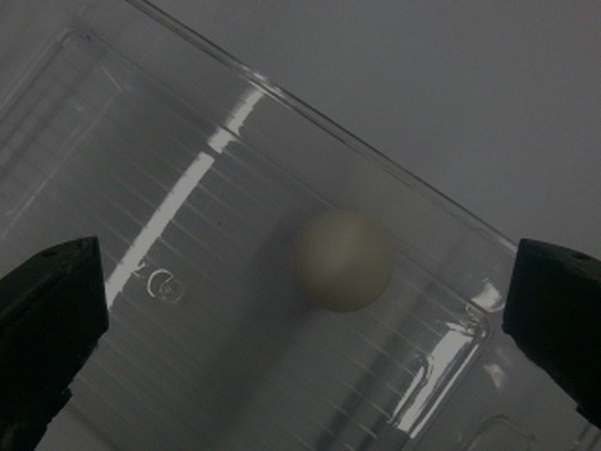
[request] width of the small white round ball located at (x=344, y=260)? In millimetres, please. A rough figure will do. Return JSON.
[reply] {"result_mm": 39}
